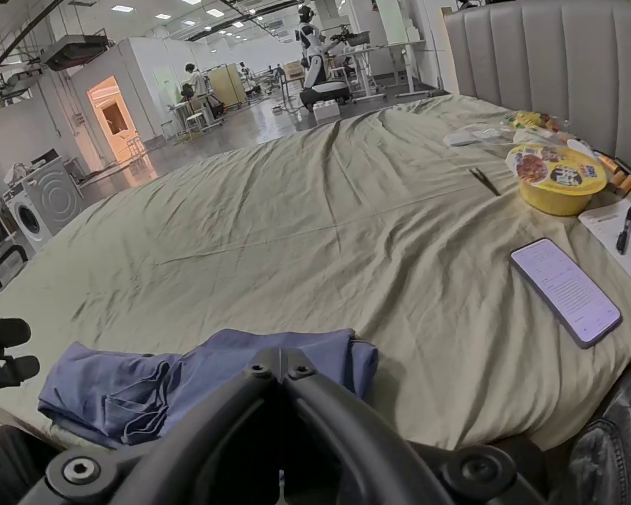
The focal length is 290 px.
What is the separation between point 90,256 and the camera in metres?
0.657

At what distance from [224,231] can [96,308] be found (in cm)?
31.0

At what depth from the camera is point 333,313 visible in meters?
0.346

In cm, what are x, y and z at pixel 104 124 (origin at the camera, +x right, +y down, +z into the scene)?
(-538.1, -322.0, 555.5)

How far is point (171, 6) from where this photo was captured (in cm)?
476.4

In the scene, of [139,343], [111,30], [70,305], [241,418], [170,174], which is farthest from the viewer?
[111,30]

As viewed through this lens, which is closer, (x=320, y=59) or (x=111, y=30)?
(x=320, y=59)

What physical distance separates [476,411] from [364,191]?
0.439 metres

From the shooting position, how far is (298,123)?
3632 millimetres

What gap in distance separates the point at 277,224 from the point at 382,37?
18.659 ft

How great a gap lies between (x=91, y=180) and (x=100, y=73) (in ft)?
9.296

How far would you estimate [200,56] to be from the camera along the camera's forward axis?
563.6cm

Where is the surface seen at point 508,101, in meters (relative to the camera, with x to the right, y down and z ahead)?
(0.641, -0.461, 0.722)

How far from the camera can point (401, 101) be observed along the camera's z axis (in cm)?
325.1

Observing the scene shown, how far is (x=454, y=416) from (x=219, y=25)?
7988 millimetres

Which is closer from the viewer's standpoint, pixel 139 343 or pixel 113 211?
pixel 139 343

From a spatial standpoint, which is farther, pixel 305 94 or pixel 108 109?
pixel 108 109

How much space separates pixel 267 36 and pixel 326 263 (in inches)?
289.90

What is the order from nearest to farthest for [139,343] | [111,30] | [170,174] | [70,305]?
[139,343]
[70,305]
[170,174]
[111,30]

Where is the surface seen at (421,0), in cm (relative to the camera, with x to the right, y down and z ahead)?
(134.5, -282.6, 233.9)

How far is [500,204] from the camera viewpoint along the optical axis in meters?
0.418

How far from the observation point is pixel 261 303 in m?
0.386

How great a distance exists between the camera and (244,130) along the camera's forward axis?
4.288m
